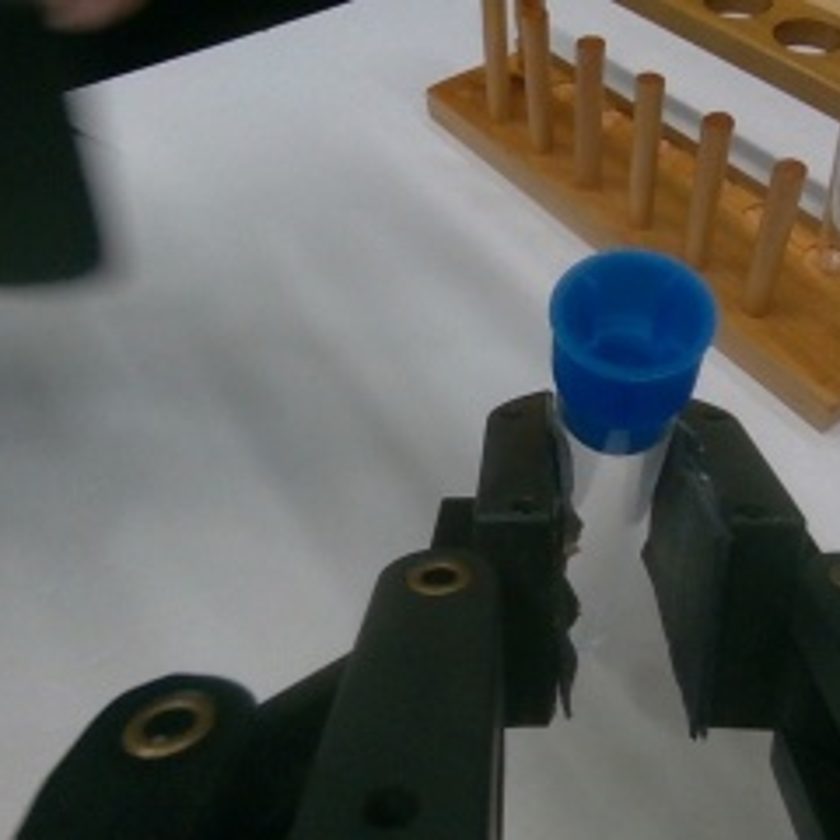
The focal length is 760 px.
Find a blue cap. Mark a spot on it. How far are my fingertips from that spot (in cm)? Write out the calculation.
Where the fingertips would meet: at (590, 463), depth ≈ 11.2 cm
Blue cap: at (631, 344), depth ≈ 6.9 cm
Ahead = object depth - fingertip depth = 6.9 - 11.2 = -4.3 cm
Right of the fingertips ≈ 0.0 cm
Down from the fingertips ≈ -1.3 cm
Straight-line distance = √(ahead² + right² + down²) = √((-4.3)² + 0.0² + (-1.3)²) = 4.5 cm
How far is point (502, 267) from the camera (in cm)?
30.1
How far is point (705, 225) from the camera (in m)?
0.259
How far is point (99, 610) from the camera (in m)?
0.216
